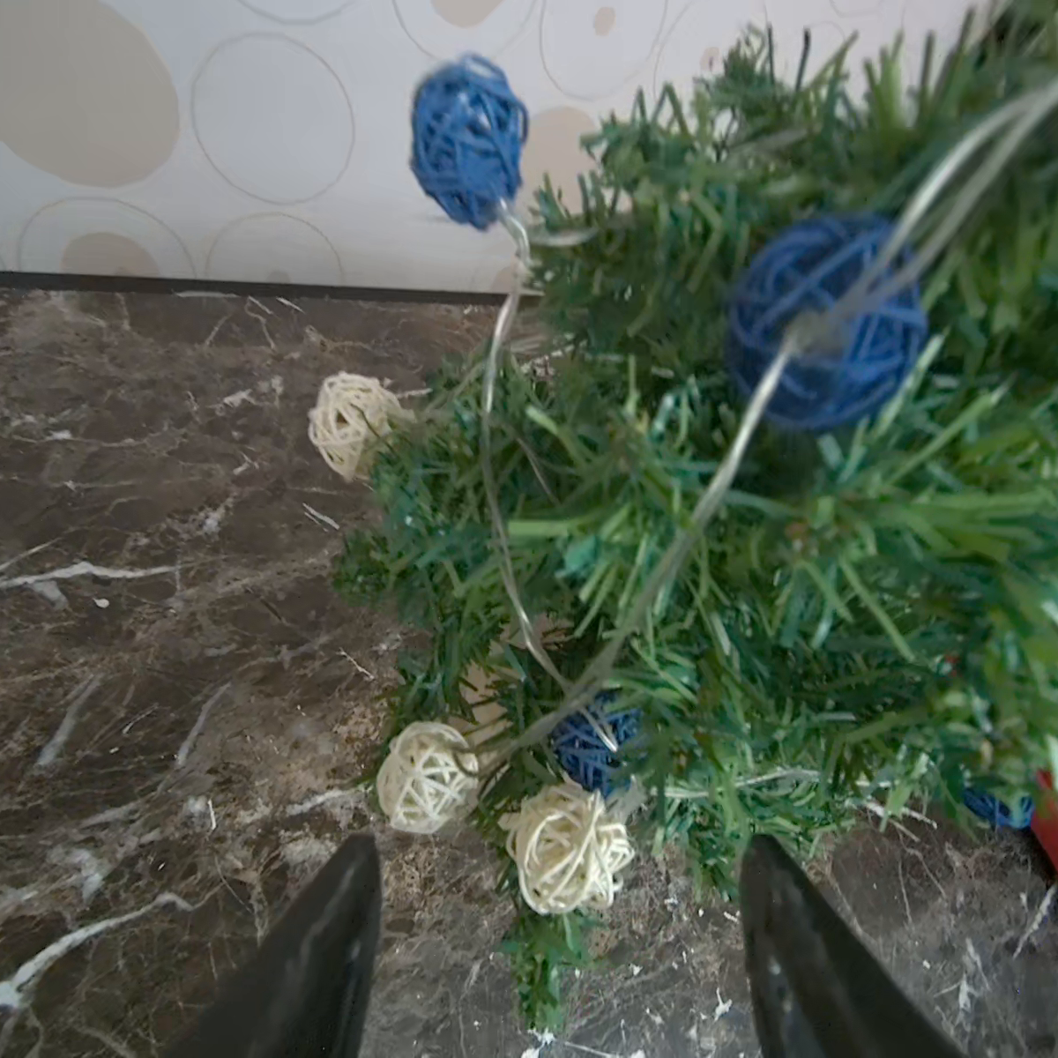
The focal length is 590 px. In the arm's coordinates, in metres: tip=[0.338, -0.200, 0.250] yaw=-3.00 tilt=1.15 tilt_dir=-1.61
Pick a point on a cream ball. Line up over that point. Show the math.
Cream ball: pixel (568, 855)
Spot straight below the gripper: (369, 953)
Offset right in the picture: about 0.023 m
Offset up in the picture: about 0.010 m
Picture right, in the arm's axes = (cos(yaw), sin(yaw)) = (cos(-3.00), sin(-3.00)) = (-0.990, -0.141)
Picture up, in the arm's axes = (-sin(yaw), cos(yaw)) = (0.141, -0.990)
Move = offset right * picture right + offset up * picture up = 0.023 * (-0.990, -0.141) + 0.010 * (0.141, -0.990) = (-0.021, -0.013) m
Target = tip + move = (0.338, -0.200) + (-0.021, -0.013) = (0.317, -0.213) m
Distance to move = sqrt((-0.021)^2 + (-0.013)^2) = 0.025 m
Lined up before moving (within 0.02 m)? 0.025 >= 0.02, so no
